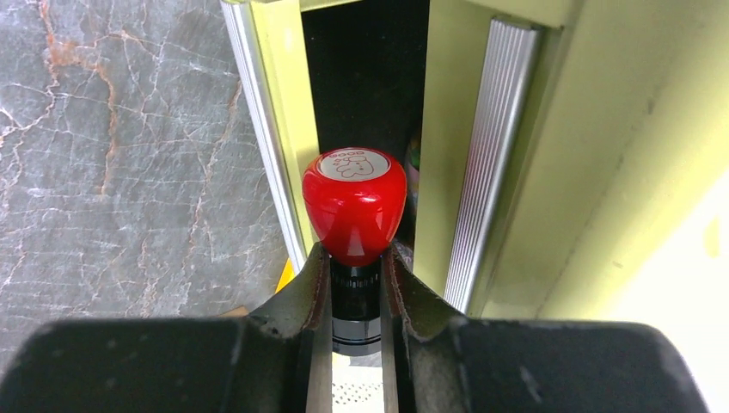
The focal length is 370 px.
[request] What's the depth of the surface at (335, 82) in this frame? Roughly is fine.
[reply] 202 mm
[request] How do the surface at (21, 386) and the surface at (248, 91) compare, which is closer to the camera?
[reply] The surface at (21, 386)
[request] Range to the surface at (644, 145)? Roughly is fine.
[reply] 64 mm
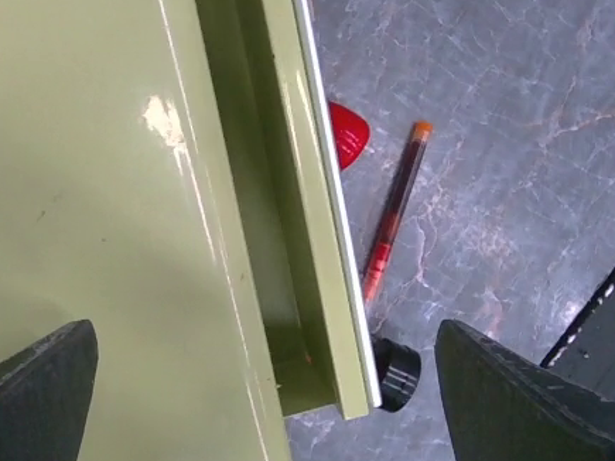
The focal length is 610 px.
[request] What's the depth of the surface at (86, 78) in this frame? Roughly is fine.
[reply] 162 mm
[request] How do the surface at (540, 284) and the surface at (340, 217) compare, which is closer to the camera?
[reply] The surface at (340, 217)
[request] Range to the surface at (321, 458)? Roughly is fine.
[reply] 391 mm
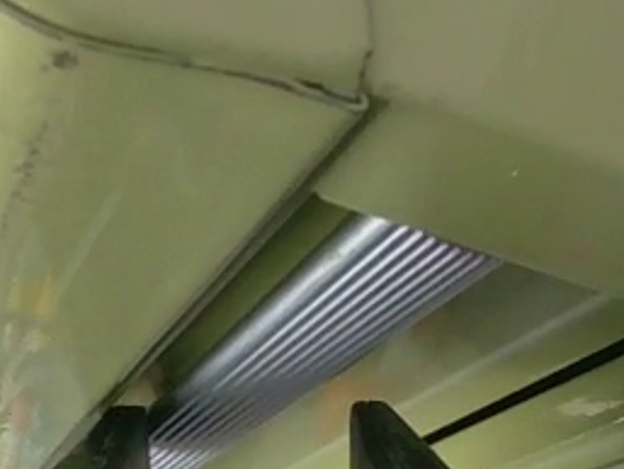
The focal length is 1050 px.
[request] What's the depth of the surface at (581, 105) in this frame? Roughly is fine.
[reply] 78 mm
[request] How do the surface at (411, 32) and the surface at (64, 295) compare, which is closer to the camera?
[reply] The surface at (411, 32)
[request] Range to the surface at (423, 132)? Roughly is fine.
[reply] 75 mm
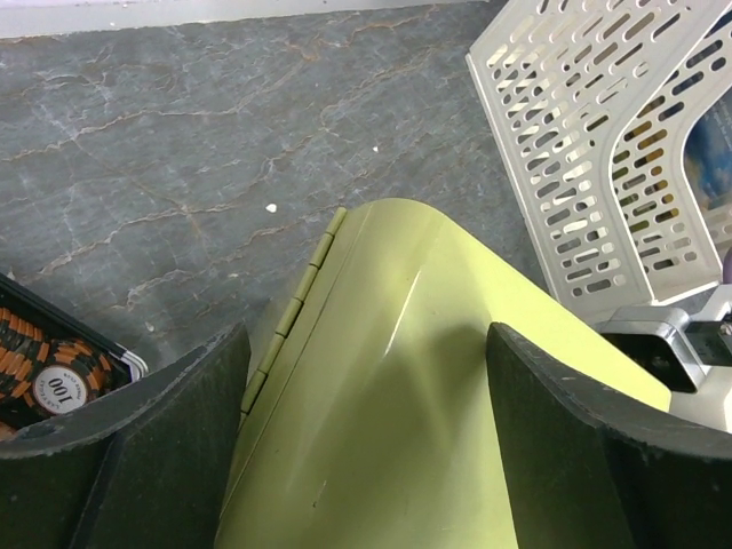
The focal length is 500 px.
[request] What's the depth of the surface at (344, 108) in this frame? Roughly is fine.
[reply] 386 mm
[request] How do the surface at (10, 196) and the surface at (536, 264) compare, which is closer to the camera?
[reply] The surface at (10, 196)
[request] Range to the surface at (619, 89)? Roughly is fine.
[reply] 320 mm
